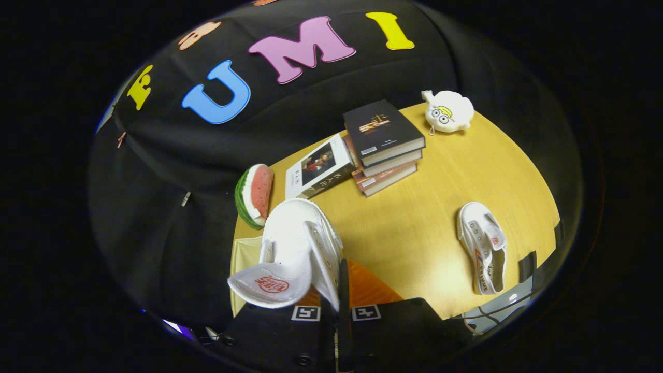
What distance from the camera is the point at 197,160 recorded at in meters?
0.685

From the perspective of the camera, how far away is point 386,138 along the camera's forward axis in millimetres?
371

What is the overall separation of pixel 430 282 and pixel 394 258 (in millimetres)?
108

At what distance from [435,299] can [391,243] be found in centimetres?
18.7

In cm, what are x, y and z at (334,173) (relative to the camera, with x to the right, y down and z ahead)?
(-0.5, -6.1, 46.2)

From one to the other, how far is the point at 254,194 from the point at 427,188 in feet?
1.772

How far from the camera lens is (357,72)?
0.525 m

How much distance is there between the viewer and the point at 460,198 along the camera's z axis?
328 millimetres

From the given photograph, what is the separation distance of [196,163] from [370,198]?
931 millimetres

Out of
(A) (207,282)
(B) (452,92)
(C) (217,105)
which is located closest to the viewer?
(B) (452,92)

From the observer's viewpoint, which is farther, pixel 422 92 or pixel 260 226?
pixel 260 226

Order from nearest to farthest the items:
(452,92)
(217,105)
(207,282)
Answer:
1. (452,92)
2. (217,105)
3. (207,282)

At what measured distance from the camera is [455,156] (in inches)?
15.24

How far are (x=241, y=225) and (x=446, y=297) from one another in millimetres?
840

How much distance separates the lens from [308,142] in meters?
0.795

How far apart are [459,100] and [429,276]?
572mm

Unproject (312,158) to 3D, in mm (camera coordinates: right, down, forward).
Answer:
(-80, -134, 553)

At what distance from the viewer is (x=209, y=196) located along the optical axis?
871mm

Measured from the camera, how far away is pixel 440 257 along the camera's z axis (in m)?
0.287

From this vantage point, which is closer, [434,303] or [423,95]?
[434,303]

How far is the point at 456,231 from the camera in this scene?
0.297 metres

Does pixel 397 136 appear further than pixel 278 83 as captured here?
No

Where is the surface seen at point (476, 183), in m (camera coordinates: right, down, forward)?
(0.357, -0.029, 0.321)
